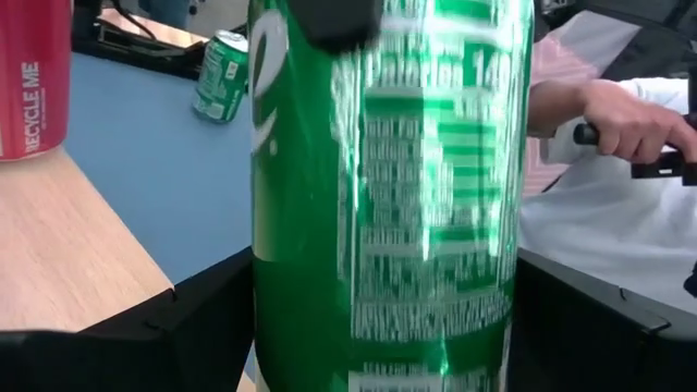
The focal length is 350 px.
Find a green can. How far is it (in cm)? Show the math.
Position in the image: (219, 94)
Edge pixels: (212, 121), (234, 32)
Span in the image = √((234 − 212)² + (121 − 32)²) = 92 px
Real span ≈ 13.7 cm
Distance from the camera = focal length × real span ÷ span in the image = 350 × 13.7 ÷ 92 = 52.1 cm
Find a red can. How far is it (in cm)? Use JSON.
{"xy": [35, 20], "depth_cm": 18.5}
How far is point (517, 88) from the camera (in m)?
0.074
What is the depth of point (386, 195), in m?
0.066
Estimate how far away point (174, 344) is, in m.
0.060
